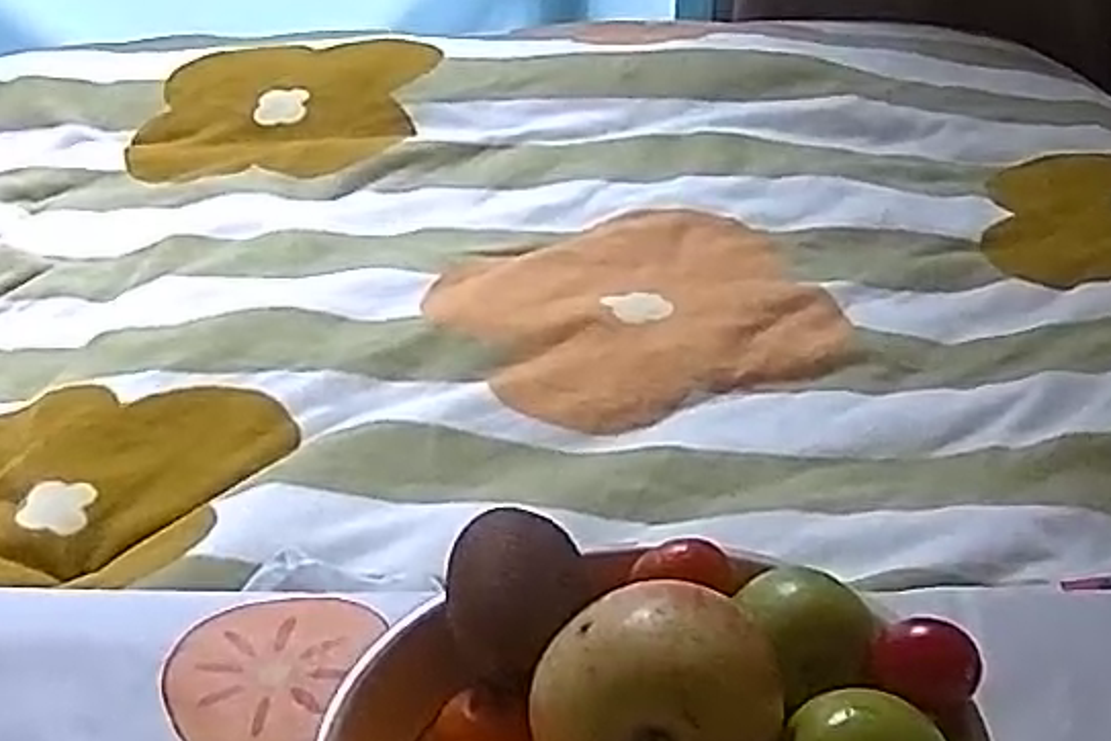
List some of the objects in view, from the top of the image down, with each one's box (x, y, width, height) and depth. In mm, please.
dark brown fruit: [444, 508, 145, 184]; 471 mm
green fruit: [735, 567, 143, 137]; 458 mm
red fruit: [865, 616, 117, 98]; 440 mm

